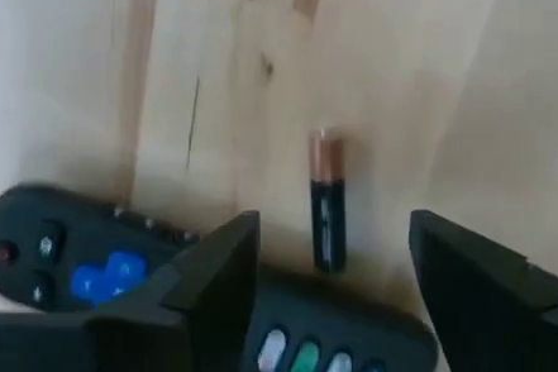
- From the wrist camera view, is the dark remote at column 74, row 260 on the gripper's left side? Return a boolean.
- true
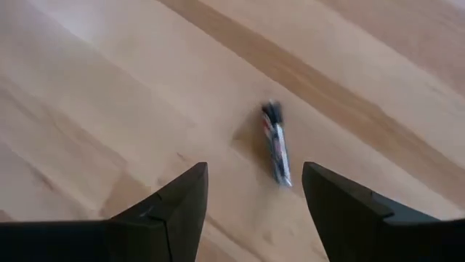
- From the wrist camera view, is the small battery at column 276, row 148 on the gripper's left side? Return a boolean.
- false
